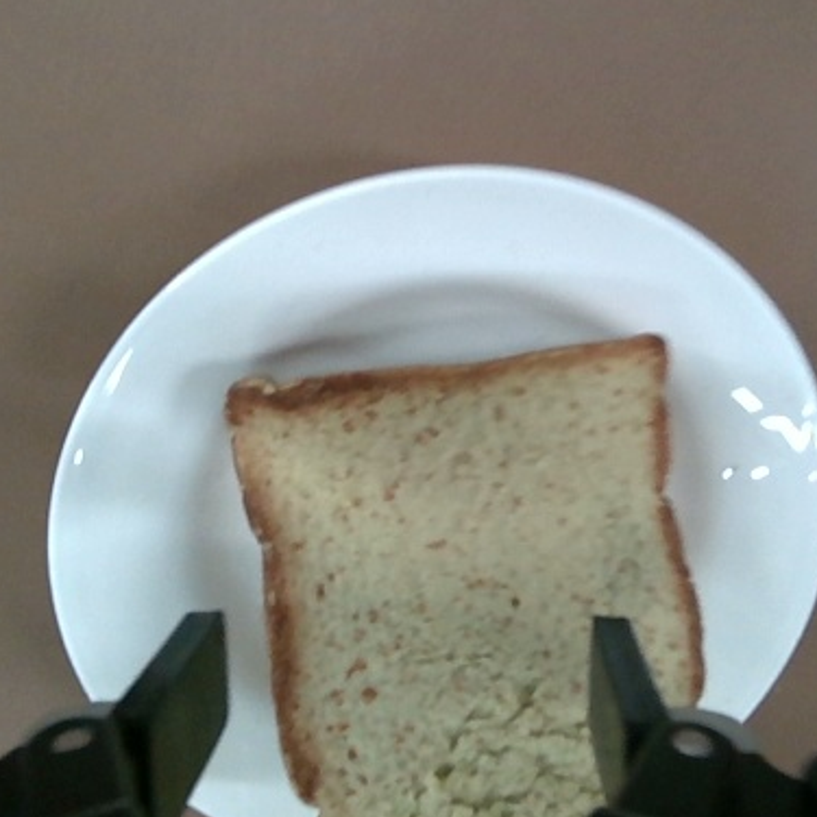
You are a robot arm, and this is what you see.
Compared with the fingertips, the plate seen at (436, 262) sits off to the side by 0.1 inches right.
The hand-frame displacement from the fingertips to the bread is 0.2 inches right, 0.6 inches up and 1.5 inches forward.
The fingertips would come level with the plate after a forward move of 2.8 inches.
